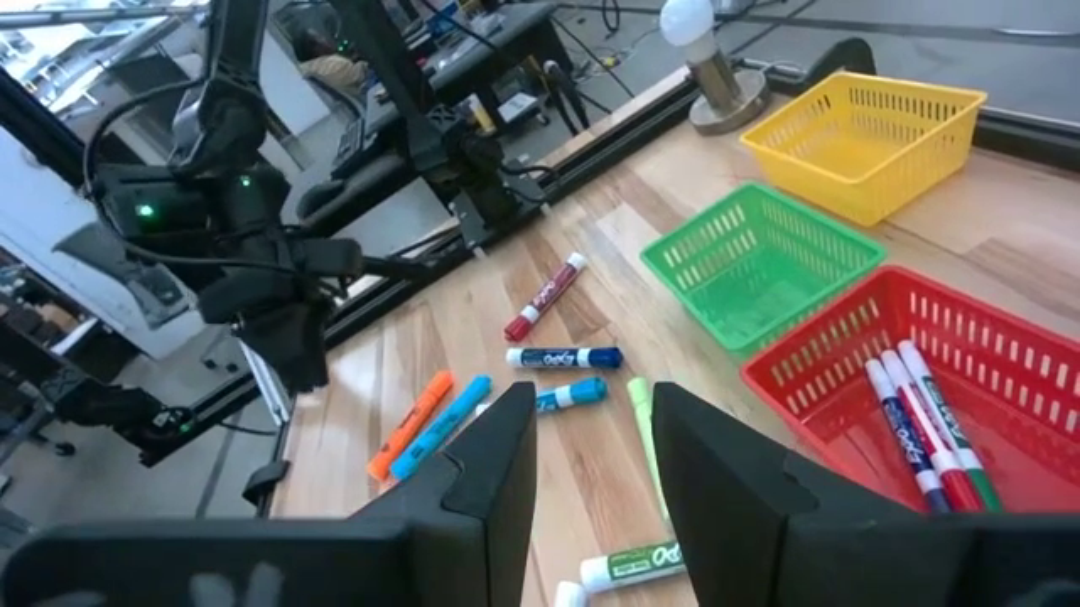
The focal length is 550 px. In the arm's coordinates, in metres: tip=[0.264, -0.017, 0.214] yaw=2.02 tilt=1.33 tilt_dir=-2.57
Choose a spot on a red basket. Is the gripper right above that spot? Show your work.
Red basket: pixel (1003, 363)
Going straight down, the gripper lands: below the picture
Offset right in the picture: about 0.152 m
Offset up in the picture: about 0.128 m
Picture right, in the arm's axes = (cos(yaw), sin(yaw)) = (cos(2.02), sin(2.02)) = (-0.434, 0.901)
Picture up, in the arm's axes = (-sin(yaw), cos(yaw)) = (-0.901, -0.434)
Move = offset right * picture right + offset up * picture up = 0.152 * (-0.434, 0.901) + 0.128 * (-0.901, -0.434) = (-0.181, 0.081) m
New position = tip + move = (0.264, -0.017) + (-0.181, 0.081) = (0.083, 0.064) m
Length of the move = sqrt((-0.181)^2 + 0.081^2) = 0.198 m
Lined up (within 0.02 m)? 0.198 >= 0.02, so no
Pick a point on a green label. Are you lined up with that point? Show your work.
Green label: pixel (638, 562)
Going straight down, the gripper lands: below the picture
Offset right in the picture: about -0.060 m
Offset up in the picture: about 0.088 m
Picture right, in the arm's axes = (cos(yaw), sin(yaw)) = (cos(2.02), sin(2.02)) = (-0.434, 0.901)
Picture up, in the arm's axes = (-sin(yaw), cos(yaw)) = (-0.901, -0.434)
Move = offset right * picture right + offset up * picture up = -0.060 * (-0.434, 0.901) + 0.088 * (-0.901, -0.434) = (-0.053, -0.092) m
New position = tip + move = (0.264, -0.017) + (-0.053, -0.092) = (0.211, -0.109) m
Length of the move = sqrt((-0.053)^2 + (-0.092)^2) = 0.106 m
Lined up (within 0.02 m)? 0.106 >= 0.02, so no
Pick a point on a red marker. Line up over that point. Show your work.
Red marker: pixel (515, 331)
Going straight down, the gripper lands: below the picture
Offset right in the picture: about -0.153 m
Offset up in the picture: about 0.352 m
Picture right, in the arm's axes = (cos(yaw), sin(yaw)) = (cos(2.02), sin(2.02)) = (-0.434, 0.901)
Picture up, in the arm's axes = (-sin(yaw), cos(yaw)) = (-0.901, -0.434)
Move = offset right * picture right + offset up * picture up = -0.153 * (-0.434, 0.901) + 0.352 * (-0.901, -0.434) = (-0.251, -0.291) m
New position = tip + move = (0.264, -0.017) + (-0.251, -0.291) = (0.013, -0.308) m
Length of the move = sqrt((-0.251)^2 + (-0.291)^2) = 0.384 m
Lined up before moving (within 0.02 m)? 0.384 >= 0.02, so no
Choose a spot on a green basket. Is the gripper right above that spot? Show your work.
Green basket: pixel (760, 260)
Going straight down, the gripper lands: below the picture
Offset right in the picture: about 0.082 m
Offset up in the picture: about 0.318 m
Picture right, in the arm's axes = (cos(yaw), sin(yaw)) = (cos(2.02), sin(2.02)) = (-0.434, 0.901)
Picture up, in the arm's axes = (-sin(yaw), cos(yaw)) = (-0.901, -0.434)
Move = offset right * picture right + offset up * picture up = 0.082 * (-0.434, 0.901) + 0.318 * (-0.901, -0.434) = (-0.322, -0.064) m
New position = tip + move = (0.264, -0.017) + (-0.322, -0.064) = (-0.058, -0.081) m
Length of the move = sqrt((-0.322)^2 + (-0.064)^2) = 0.328 m
Lined up (within 0.02 m)? 0.328 >= 0.02, so no
